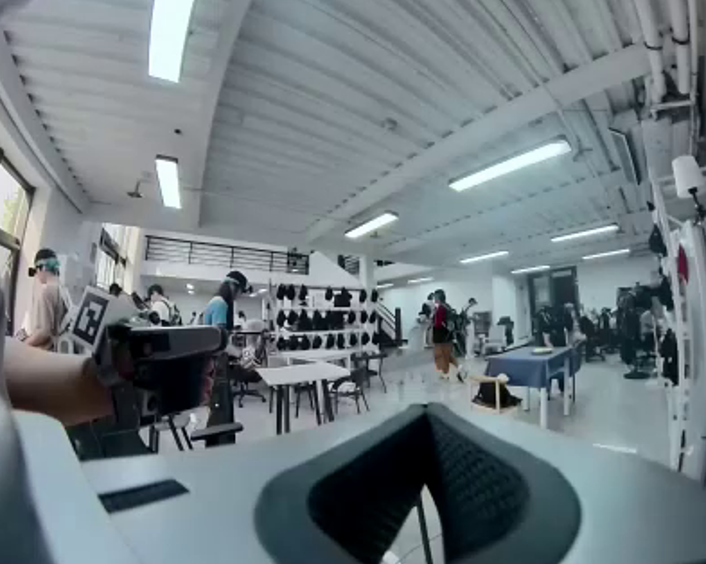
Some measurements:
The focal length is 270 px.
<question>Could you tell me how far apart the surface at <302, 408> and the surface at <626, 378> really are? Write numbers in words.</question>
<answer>Four hundred ninety centimetres</answer>
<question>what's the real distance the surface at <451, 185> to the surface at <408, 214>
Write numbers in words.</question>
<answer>One hundred ninety-two centimetres</answer>
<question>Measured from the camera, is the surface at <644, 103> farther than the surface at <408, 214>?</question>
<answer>No</answer>
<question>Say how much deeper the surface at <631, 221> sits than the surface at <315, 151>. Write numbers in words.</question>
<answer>Fifty centimetres</answer>
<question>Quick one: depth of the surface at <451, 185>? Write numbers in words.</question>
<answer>Two hundred fifty-three centimetres</answer>
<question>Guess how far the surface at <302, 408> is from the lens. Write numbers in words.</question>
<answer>Three hundred sixty-three centimetres</answer>
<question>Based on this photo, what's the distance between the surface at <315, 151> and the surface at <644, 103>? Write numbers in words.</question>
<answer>Three hundred seventeen centimetres</answer>
